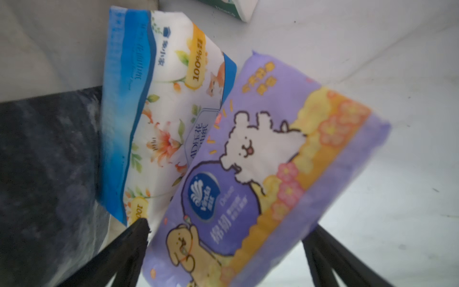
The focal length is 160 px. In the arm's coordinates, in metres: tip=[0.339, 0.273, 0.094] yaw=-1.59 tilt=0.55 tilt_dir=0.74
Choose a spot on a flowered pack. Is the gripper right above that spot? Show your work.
Flowered pack: pixel (169, 75)
Where the gripper would land: (225, 229)
Offset right in the image ≈ -0.031 m
Offset up in the image ≈ 0.084 m
Image right, in the arm's axes = (cos(yaw), sin(yaw)) = (cos(-1.59), sin(-1.59)) = (-0.019, -1.000)
Image up, in the arm's axes = (-sin(yaw), cos(yaw)) = (1.000, -0.019)
Move = offset right · image right + offset up · image up = -0.031 · (-0.019, -1.000) + 0.084 · (1.000, -0.019) = (0.085, 0.029) m
Goal = tip + move = (0.339, 0.273) + (0.085, 0.029) = (0.424, 0.302) m
Length of the move = √(0.085² + 0.029²) = 0.090 m
Lined up (within 0.02 m)? 0.090 ≥ 0.02, so no
